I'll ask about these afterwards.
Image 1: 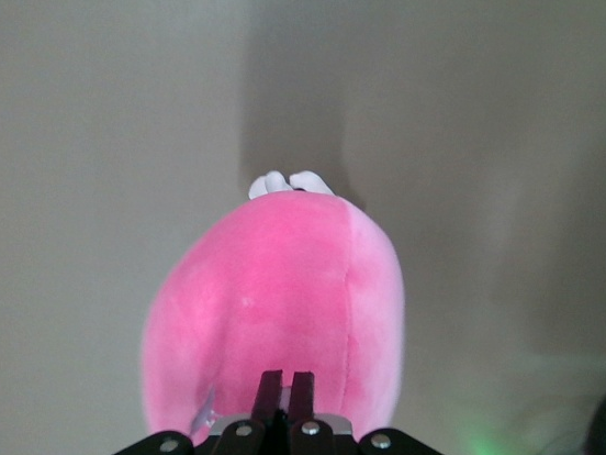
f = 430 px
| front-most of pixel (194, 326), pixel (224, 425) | pixel (224, 425) |
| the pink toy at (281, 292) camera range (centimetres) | 17.7 |
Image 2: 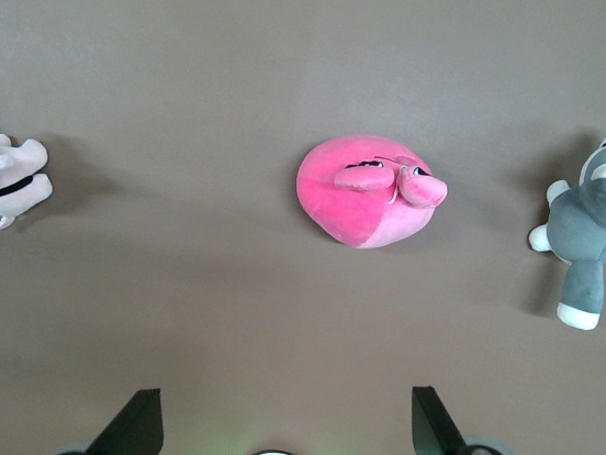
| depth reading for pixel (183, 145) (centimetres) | 64.3 |
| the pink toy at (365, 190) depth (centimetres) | 49.1 |
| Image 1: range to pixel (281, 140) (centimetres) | 50.5 |
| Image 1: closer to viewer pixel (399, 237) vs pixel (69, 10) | pixel (69, 10) |
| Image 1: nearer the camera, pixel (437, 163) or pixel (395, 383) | pixel (395, 383) |
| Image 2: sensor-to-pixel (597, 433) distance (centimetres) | 69.7 |
